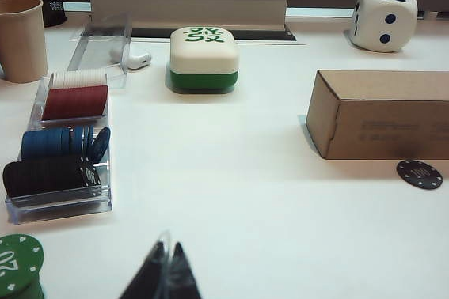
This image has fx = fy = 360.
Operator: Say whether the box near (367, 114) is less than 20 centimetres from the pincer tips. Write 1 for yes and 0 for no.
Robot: 0
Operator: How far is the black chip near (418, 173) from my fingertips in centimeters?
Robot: 32 centimetres
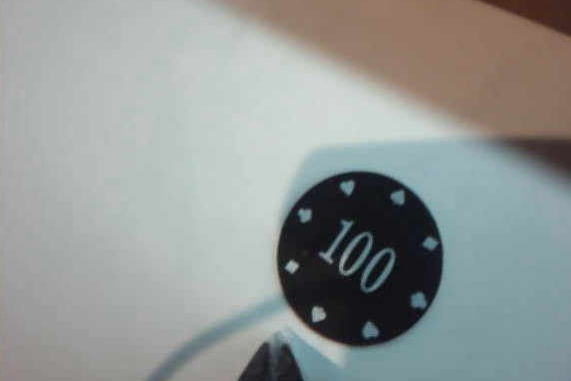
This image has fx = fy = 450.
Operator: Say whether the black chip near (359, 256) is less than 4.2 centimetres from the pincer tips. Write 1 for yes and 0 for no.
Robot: 1
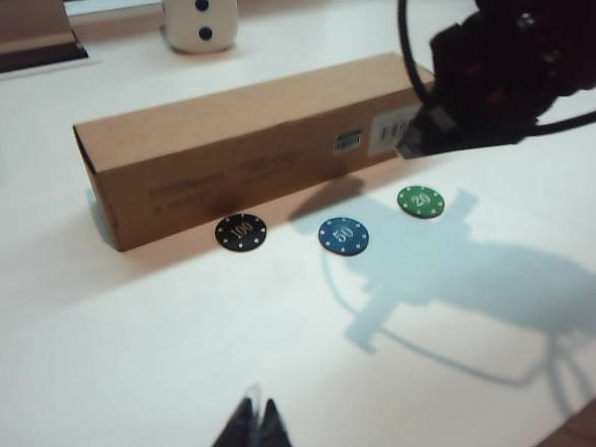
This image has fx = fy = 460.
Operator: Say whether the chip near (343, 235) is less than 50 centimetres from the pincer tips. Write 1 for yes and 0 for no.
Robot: 1
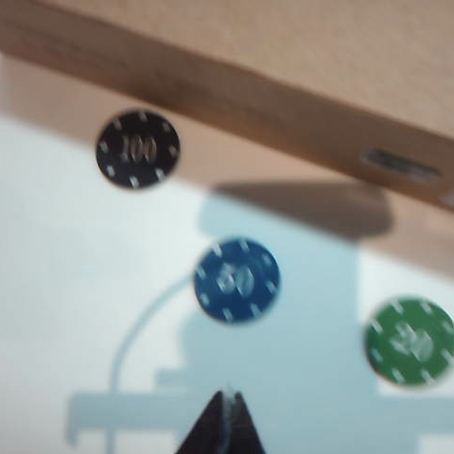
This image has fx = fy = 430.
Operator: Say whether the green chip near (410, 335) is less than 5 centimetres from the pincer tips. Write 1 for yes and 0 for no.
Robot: 0
